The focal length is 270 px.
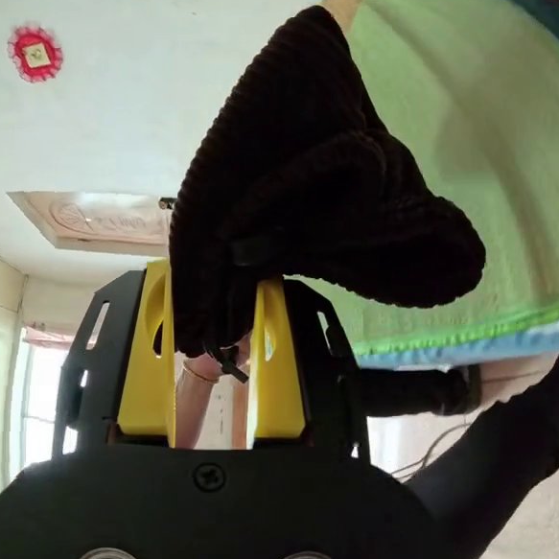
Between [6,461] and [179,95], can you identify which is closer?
[179,95]

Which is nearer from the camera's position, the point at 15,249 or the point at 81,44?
the point at 81,44

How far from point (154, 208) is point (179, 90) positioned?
145.4 cm

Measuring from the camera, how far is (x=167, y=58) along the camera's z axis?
1.052 metres

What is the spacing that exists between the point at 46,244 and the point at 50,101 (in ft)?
7.909

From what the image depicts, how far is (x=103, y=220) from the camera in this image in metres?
2.543

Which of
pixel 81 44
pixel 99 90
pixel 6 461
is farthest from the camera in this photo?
pixel 6 461

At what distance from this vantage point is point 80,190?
72.52 inches

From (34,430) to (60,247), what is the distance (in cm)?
340.9

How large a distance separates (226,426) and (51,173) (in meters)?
4.343

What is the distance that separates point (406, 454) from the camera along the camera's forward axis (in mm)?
1249

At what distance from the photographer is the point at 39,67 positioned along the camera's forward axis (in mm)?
817

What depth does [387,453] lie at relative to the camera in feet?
4.611

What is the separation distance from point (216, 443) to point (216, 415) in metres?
0.489

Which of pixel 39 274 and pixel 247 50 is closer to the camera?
pixel 247 50

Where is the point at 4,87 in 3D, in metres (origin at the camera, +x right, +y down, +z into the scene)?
(-1.611, -1.226, 0.800)

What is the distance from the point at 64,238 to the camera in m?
2.813

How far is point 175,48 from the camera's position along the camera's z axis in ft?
3.315

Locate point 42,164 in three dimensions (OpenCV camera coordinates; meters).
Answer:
(-1.829, -0.936, 1.464)

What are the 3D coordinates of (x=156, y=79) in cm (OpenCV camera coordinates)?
(-62.1, -112.7, 114.6)

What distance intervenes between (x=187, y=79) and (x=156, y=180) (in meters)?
0.941

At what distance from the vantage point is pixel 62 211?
227.2 cm

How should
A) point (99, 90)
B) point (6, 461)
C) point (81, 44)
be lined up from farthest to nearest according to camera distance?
1. point (6, 461)
2. point (99, 90)
3. point (81, 44)
